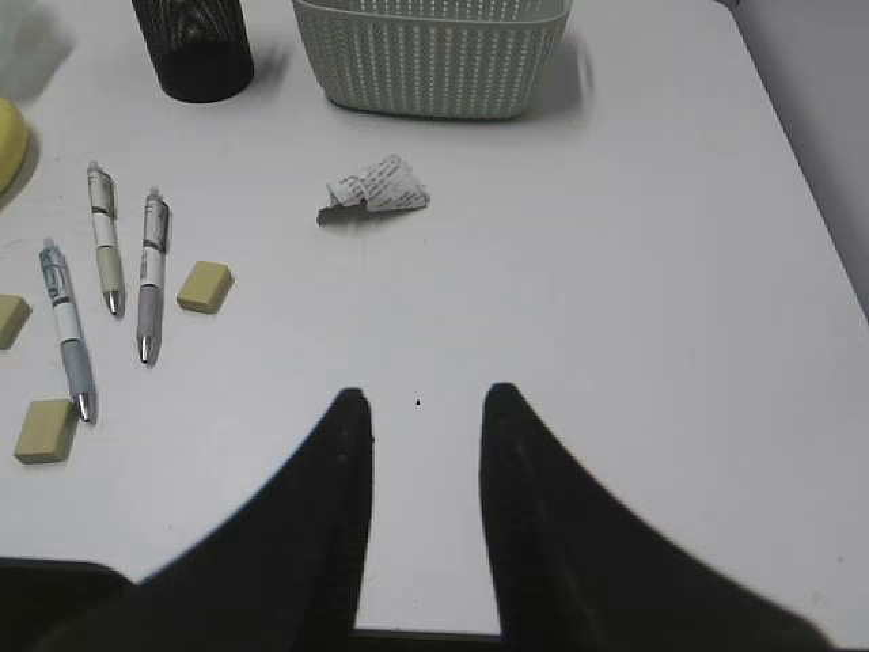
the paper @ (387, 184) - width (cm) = 3
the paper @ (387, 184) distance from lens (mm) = 442
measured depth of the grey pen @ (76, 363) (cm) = 37
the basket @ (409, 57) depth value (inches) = 18
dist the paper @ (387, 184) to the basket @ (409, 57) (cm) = 9
